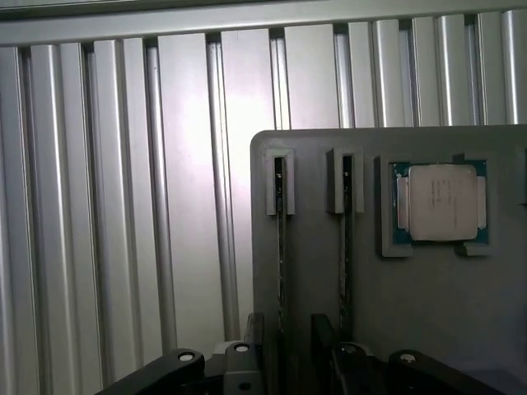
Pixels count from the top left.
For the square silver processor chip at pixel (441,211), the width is 4 cm.
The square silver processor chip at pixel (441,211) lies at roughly 18 cm from the camera.
